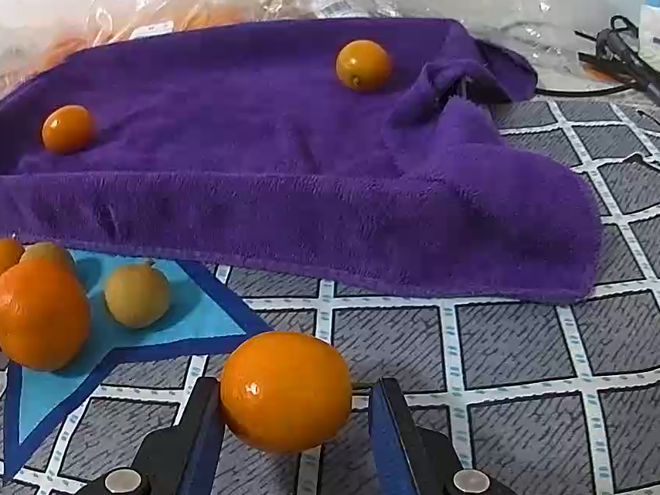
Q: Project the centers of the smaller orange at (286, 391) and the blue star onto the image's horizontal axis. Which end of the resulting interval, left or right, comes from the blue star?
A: left
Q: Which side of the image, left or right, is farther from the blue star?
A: right
